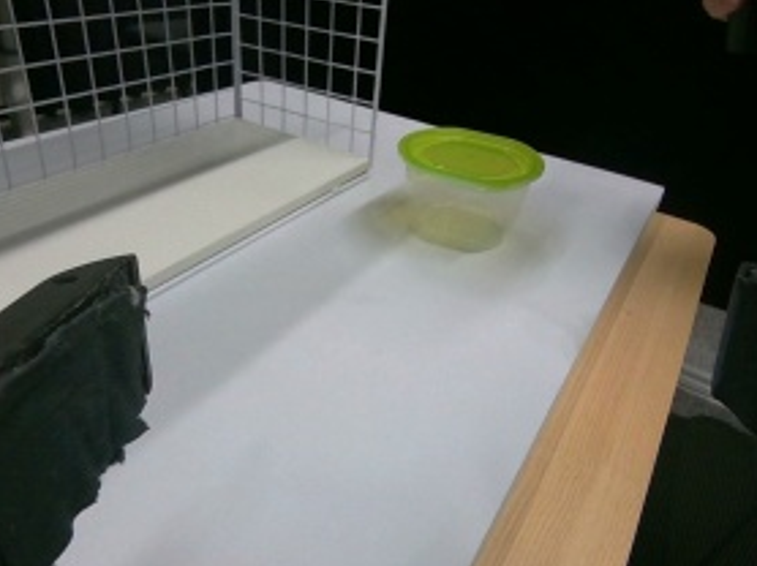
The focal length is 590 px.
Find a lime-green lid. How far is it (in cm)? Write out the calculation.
Pixel: (486, 159)
Endpoints: (400, 139), (540, 174)
Apparent span = sqrt((540 - 400)**2 + (174 - 139)**2) = 144 px
Physical span ~ 10.5 cm
Depth = focal length * physical span / apparent span = 590 * 10.5 / 144 = 43.0 cm
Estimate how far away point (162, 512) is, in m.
0.23
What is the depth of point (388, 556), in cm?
22.0
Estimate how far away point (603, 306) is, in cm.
38.5
